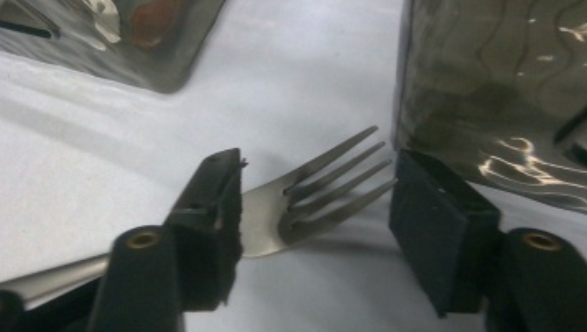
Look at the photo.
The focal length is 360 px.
When you look at this photo, can you tell me which of the two, the spot at pixel (518, 68) or the metal fork near (308, 201), is positioned farther away from the camera that took it?
A: the metal fork near (308, 201) B: the spot at pixel (518, 68)

A

When you look at this photo, can you tell me which of the two, the spot at pixel (480, 285) or the spot at pixel (277, 110), is positioned farther away from the camera that took it?
A: the spot at pixel (480, 285) B: the spot at pixel (277, 110)

B

When you look at this photo, can you tell me which of the two, the spot at pixel (130, 35) or the spot at pixel (525, 101), is positioned farther away from the camera that took it?
A: the spot at pixel (130, 35) B: the spot at pixel (525, 101)

A

Check whether the distance from the camera to the spot at pixel (354, 155) is below 0.08 m.
A: No B: Yes

A

So how far is the metal fork near (308, 201) from the spot at pixel (308, 188) in metres?

0.004 m

How distant is the spot at pixel (480, 285) from the spot at pixel (518, 68)?
A: 0.024 m B: 0.042 m C: 0.014 m

B

How far from the camera would you say the spot at pixel (308, 188) is?
A: 0.120 m B: 0.061 m

A

